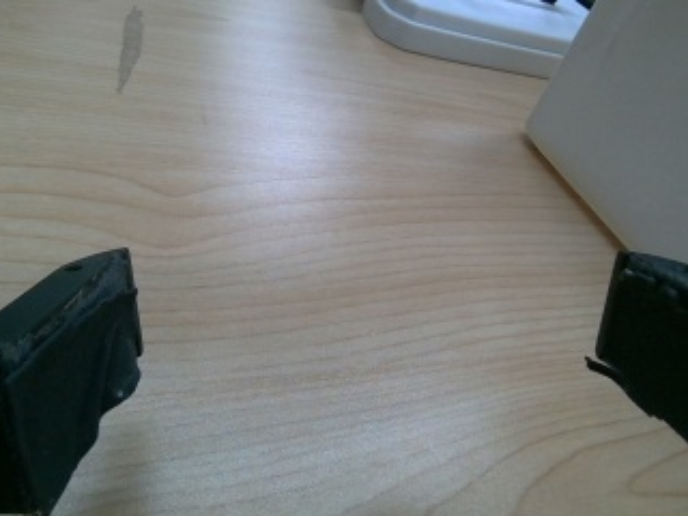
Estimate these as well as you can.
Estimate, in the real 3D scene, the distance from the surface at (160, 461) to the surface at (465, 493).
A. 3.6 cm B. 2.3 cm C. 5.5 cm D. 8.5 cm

D

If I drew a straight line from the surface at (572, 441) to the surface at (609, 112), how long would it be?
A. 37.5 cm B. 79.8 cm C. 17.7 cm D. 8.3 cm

C

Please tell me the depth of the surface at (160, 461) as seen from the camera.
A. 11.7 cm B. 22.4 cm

A

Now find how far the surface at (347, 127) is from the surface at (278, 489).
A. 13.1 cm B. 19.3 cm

B

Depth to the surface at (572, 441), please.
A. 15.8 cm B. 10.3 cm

A

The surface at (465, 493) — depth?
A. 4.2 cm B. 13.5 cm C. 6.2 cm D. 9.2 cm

B

